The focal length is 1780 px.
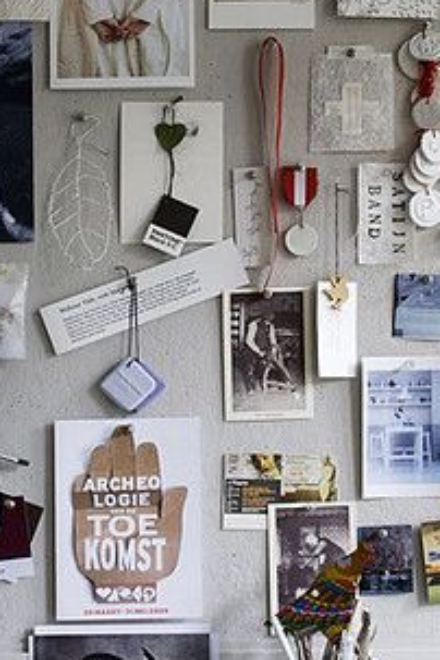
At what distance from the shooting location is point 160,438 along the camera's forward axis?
212 cm

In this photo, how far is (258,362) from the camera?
6.97 ft

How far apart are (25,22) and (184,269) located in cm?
35

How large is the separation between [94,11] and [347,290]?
17.7 inches

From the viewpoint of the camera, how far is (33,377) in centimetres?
213

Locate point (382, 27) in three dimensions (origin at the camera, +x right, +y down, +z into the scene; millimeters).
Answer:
(194, -363, 2138)

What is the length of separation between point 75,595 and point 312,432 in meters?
0.34

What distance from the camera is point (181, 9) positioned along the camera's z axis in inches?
83.7

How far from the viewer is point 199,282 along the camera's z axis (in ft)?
6.97

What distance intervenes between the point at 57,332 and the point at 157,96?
306 mm

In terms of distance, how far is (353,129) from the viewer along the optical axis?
6.99 ft

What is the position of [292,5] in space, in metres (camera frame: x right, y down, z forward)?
(0.09, -0.39, 2.13)

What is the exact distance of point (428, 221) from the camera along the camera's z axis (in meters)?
2.13

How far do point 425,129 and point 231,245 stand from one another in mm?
268

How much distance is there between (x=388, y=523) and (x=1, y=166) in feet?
2.06

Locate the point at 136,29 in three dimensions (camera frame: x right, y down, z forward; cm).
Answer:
(-10, -36, 212)

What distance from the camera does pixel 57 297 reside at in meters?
2.12

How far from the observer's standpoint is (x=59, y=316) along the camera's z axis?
2.12 meters
